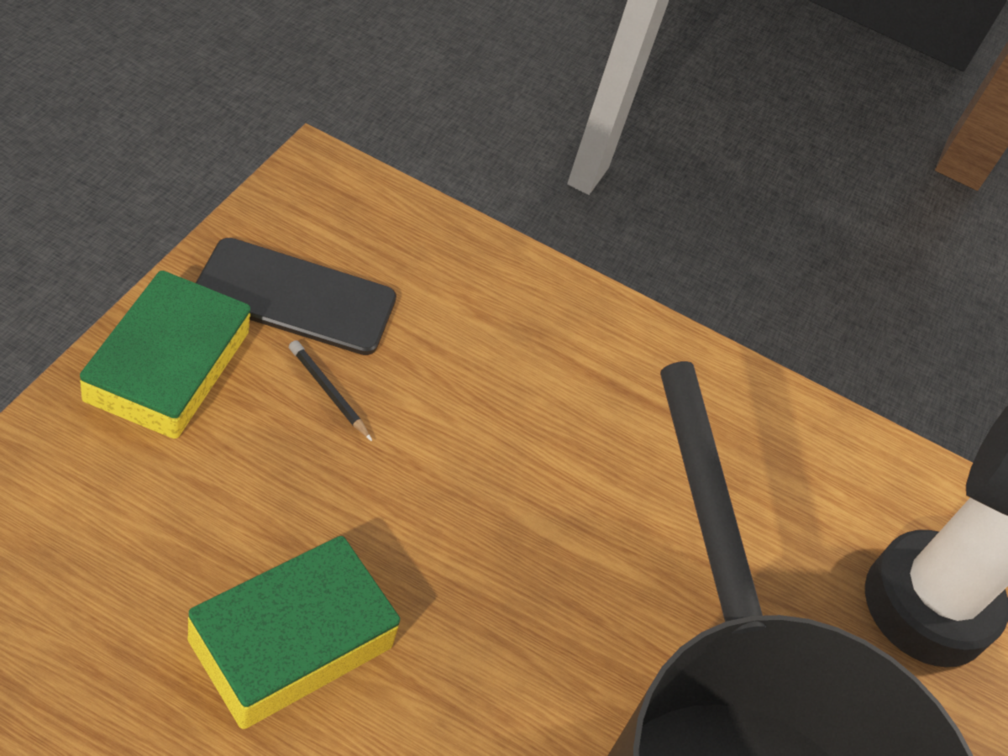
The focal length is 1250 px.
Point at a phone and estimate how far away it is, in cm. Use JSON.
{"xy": [301, 295], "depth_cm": 94.2}
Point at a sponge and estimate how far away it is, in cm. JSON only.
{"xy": [165, 354], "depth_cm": 85.6}
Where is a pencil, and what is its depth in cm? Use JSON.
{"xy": [328, 387], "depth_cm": 89.4}
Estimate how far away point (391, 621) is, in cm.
75.8
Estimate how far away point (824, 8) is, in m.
2.907
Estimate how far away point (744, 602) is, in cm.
72.4
